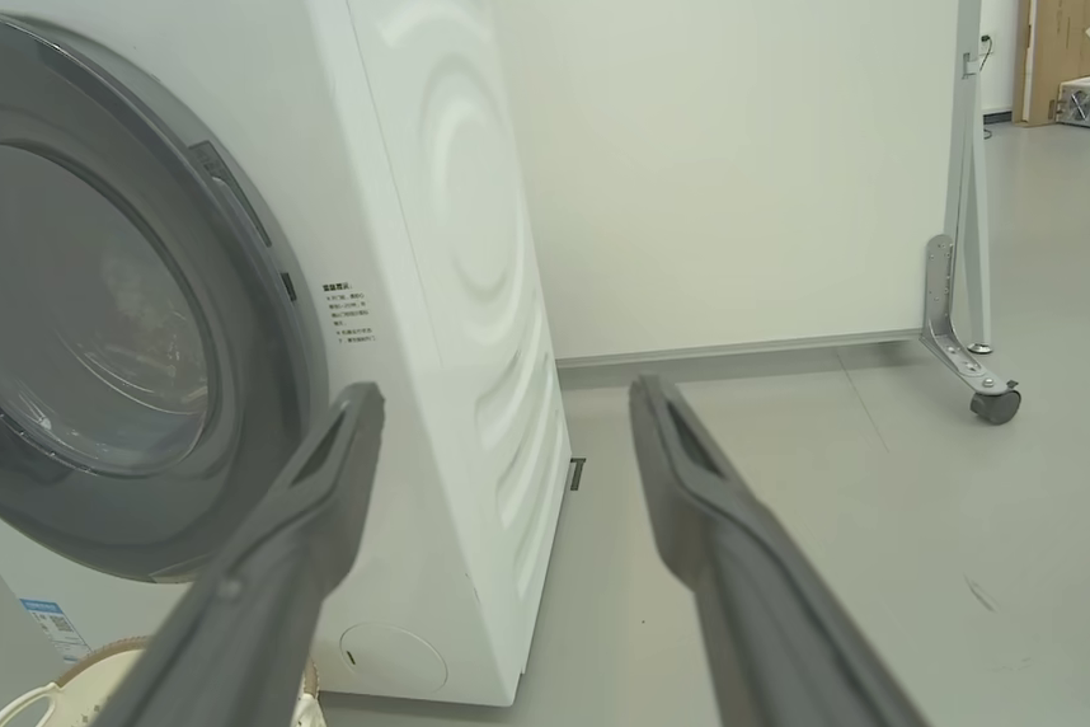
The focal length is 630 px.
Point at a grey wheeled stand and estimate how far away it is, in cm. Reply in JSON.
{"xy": [995, 402], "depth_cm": 86.8}
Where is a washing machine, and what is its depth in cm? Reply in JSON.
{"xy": [108, 80], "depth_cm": 37.4}
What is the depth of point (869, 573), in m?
0.691
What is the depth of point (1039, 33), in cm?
221.4
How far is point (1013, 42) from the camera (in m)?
2.322
